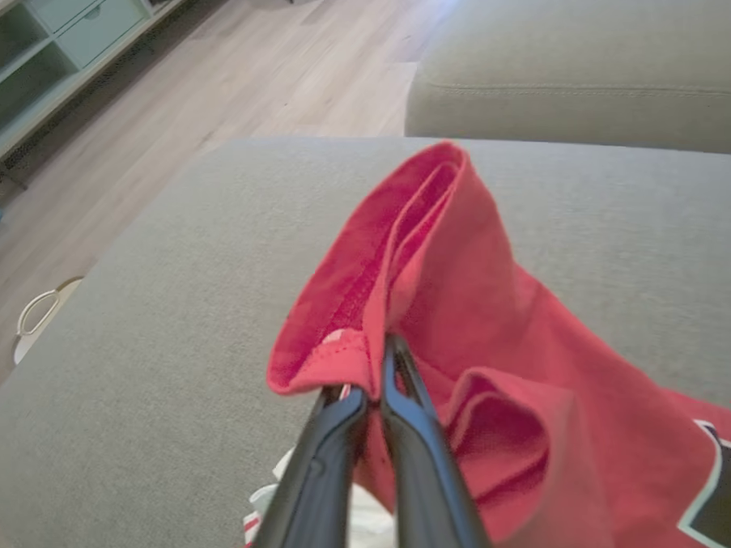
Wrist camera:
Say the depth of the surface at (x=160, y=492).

247 mm

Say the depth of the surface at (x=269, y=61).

1843 mm

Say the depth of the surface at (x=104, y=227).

1525 mm

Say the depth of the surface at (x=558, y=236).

264 mm

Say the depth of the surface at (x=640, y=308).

213 mm

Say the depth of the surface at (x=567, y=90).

404 mm

